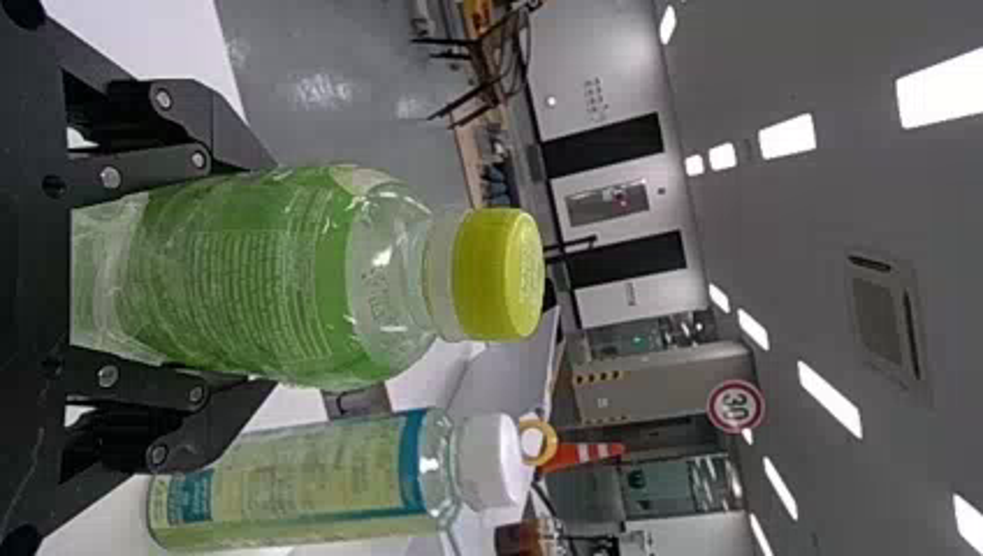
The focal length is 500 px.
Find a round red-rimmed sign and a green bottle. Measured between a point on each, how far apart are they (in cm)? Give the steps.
Round red-rimmed sign: at (736, 404), depth ≈ 428.0 cm
Green bottle: at (284, 274), depth ≈ 11.6 cm
Offset across the image ≈ 240.7 cm
Depth offset = 428.0 − 11.6 = 416.4 cm
Total distance = √(offset across the image² + depth offset²) = √(240.7² + 416.4²) = 481.0 cm
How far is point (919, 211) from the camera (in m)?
2.767
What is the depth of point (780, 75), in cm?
439.2
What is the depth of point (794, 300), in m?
5.142
